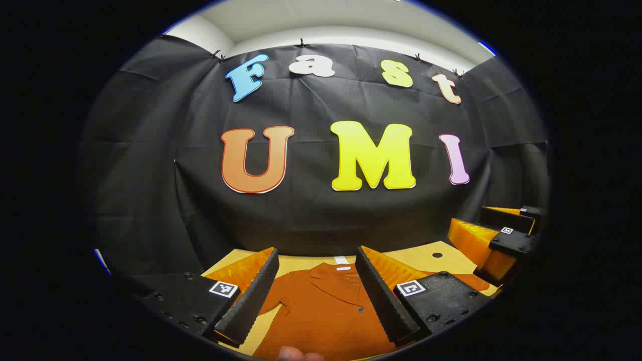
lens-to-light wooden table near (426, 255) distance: 52.7 centimetres
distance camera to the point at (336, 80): 58.3 centimetres
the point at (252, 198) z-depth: 57.1 centimetres
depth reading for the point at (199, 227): 58.4 centimetres
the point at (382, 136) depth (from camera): 56.6 centimetres
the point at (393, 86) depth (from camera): 58.8 centimetres
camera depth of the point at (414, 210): 57.2 centimetres
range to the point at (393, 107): 58.0 centimetres
